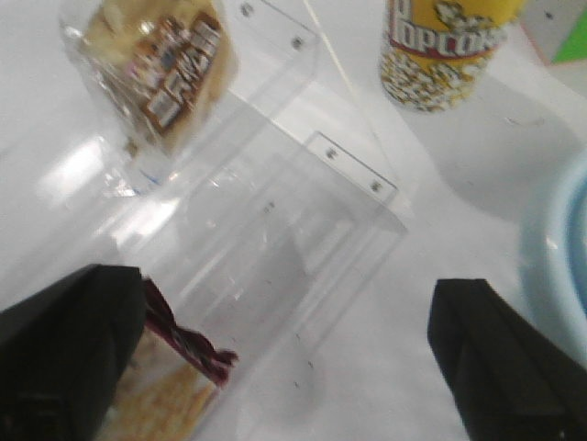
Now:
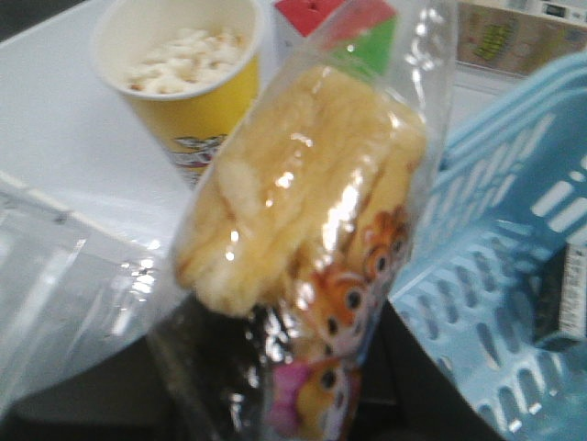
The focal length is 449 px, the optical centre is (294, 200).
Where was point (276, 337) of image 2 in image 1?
moved
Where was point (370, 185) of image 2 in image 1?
moved
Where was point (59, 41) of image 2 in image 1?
out of view
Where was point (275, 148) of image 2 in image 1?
moved
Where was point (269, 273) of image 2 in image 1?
moved
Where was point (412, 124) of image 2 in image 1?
moved
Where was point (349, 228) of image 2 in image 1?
moved
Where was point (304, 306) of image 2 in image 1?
moved
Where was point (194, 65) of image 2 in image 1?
out of view
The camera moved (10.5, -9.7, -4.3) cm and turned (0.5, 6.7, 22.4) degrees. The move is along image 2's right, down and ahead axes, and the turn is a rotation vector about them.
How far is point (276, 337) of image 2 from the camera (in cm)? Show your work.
Same point in image 1: it moved, so can't triangulate
Estimated depth ≈ 7.5 cm
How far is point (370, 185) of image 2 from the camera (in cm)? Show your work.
Same point in image 1: it moved, so can't triangulate
Estimated depth ≈ 8.9 cm
